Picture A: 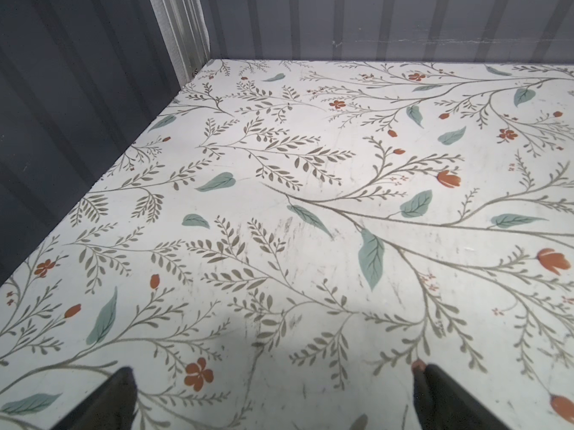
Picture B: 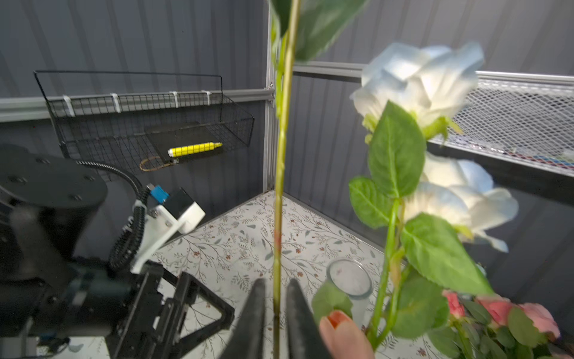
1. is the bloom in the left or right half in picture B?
right
